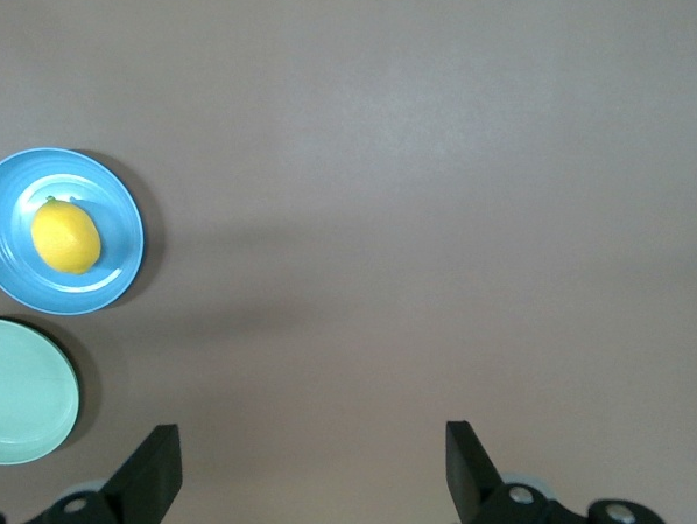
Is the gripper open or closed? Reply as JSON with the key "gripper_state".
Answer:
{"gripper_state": "open"}
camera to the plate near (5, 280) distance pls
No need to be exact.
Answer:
534 mm
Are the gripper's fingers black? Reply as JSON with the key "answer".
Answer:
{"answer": "yes"}
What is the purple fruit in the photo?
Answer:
The fruit is yellow, a lemon.
